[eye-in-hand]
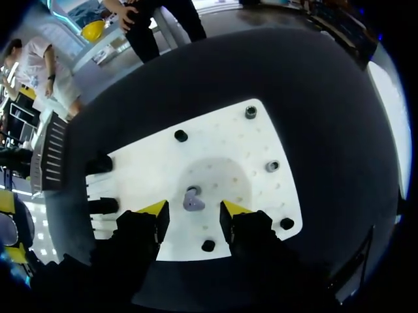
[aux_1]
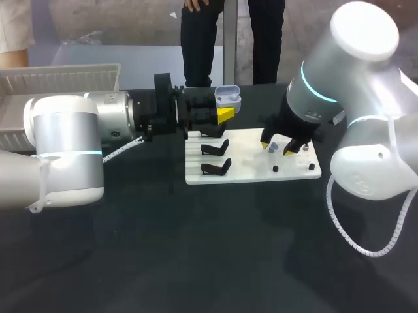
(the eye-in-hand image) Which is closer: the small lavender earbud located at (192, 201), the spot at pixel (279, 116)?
The small lavender earbud located at (192, 201)
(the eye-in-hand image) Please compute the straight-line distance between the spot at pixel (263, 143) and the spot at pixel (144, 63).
858 mm
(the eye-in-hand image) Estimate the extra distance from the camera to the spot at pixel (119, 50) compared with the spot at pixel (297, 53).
1526 mm
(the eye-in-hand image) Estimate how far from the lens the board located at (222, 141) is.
142 mm
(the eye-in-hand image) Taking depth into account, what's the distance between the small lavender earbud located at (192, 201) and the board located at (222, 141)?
69 mm
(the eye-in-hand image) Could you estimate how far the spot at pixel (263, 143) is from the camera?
131 mm
